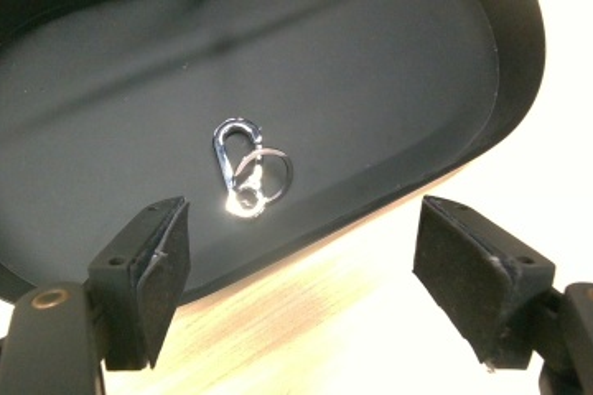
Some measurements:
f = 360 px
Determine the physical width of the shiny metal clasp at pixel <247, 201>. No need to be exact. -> 0.03 metres.
